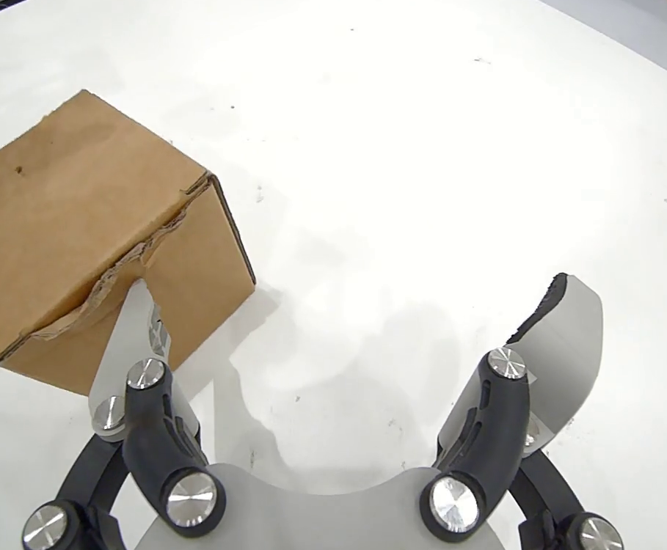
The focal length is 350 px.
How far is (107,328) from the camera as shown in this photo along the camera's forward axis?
0.112 m

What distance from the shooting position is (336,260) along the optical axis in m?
0.196

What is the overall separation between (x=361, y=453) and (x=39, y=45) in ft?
1.428

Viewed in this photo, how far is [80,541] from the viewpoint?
2.63 inches

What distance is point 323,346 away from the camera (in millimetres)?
174

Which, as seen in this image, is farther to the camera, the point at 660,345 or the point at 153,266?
the point at 660,345

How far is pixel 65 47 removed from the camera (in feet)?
0.996

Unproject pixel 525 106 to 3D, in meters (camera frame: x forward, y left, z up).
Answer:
(0.254, -0.140, 0.124)

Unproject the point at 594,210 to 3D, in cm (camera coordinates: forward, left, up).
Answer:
(21.0, -15.8, 3.8)

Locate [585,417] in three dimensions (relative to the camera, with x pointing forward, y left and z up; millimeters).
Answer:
(157, -113, -66)

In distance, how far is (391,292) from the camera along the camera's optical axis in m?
0.187

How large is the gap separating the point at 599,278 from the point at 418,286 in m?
0.103

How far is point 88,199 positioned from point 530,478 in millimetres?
152

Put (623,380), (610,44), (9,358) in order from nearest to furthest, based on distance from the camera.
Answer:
(9,358) → (623,380) → (610,44)

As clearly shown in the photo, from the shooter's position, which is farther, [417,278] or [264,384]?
[417,278]

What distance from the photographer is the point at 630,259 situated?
0.637ft

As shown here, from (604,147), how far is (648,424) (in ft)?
0.597

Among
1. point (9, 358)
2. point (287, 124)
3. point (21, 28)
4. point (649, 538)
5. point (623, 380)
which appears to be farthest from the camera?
point (21, 28)

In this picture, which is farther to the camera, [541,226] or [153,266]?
[541,226]

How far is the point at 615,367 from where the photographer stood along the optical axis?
16.7 centimetres

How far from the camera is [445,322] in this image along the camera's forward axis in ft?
0.587

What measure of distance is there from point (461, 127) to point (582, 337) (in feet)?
0.665

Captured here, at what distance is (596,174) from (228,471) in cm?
26.8
